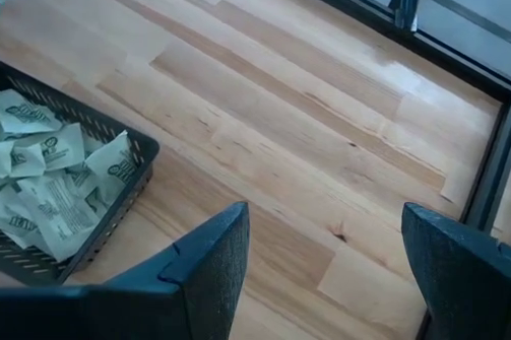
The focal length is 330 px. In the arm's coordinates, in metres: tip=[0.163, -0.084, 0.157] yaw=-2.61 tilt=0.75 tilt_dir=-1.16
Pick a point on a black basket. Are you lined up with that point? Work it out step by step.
Black basket: at (27, 265)
Going straight down, the gripper lands at: (289, 261)
Gap right in the picture ≈ -0.169 m
Gap up in the picture ≈ -0.010 m
Picture right, in the arm's axes = (cos(yaw), sin(yaw)) = (cos(-2.61), sin(-2.61)) = (-0.862, -0.507)
Picture up, in the arm's axes = (-sin(yaw), cos(yaw)) = (0.507, -0.862)
Move = gap right · picture right + gap up · picture up = -0.169 · (-0.862, -0.507) + (-0.010) · (0.507, -0.862) = (0.141, 0.094) m
New position = tip + move = (0.163, -0.084) + (0.141, 0.094) = (0.304, 0.010) m
Distance to move = √(0.141² + 0.094²) = 0.169 m
Lined up (within 0.02 m)? 0.169 ≥ 0.02, so no
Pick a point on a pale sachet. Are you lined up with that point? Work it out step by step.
Pale sachet: at (25, 117)
Going straight down, the gripper lands at: (289, 261)
Gap right in the picture ≈ -0.202 m
Gap up in the picture ≈ 0.095 m
Picture right, in the arm's axes = (cos(yaw), sin(yaw)) = (cos(-2.61), sin(-2.61)) = (-0.862, -0.507)
Picture up, in the arm's axes = (-sin(yaw), cos(yaw)) = (0.507, -0.862)
Move = gap right · picture right + gap up · picture up = -0.202 · (-0.862, -0.507) + 0.095 · (0.507, -0.862) = (0.222, 0.021) m
New position = tip + move = (0.163, -0.084) + (0.222, 0.021) = (0.385, -0.063) m
Distance to move = √(0.222² + 0.021²) = 0.223 m
Lined up (within 0.02 m)? 0.223 ≥ 0.02, so no
